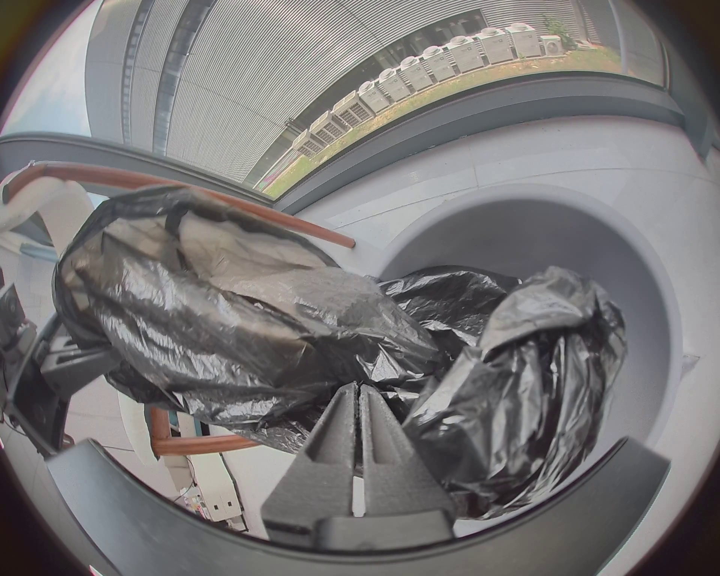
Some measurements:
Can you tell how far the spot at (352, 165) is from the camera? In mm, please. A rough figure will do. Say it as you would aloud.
four hundred eighty-six millimetres
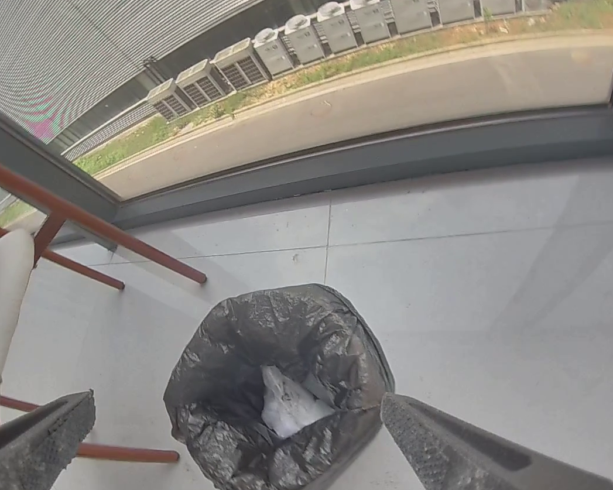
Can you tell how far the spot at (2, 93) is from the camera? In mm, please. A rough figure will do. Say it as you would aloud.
four hundred ninety-three millimetres
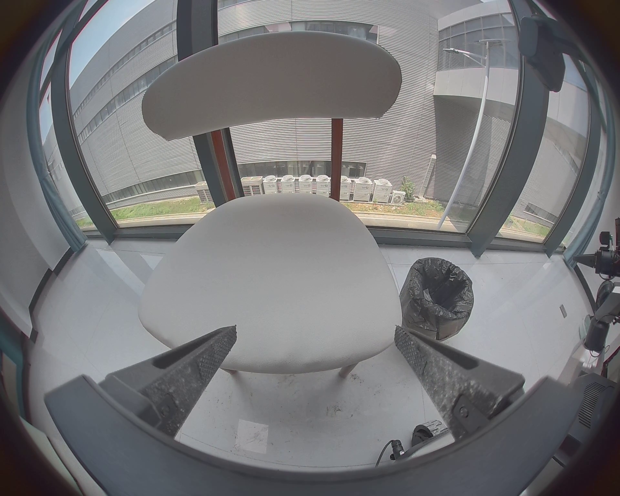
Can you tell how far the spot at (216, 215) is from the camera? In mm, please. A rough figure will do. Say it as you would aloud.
three hundred thirty-six millimetres
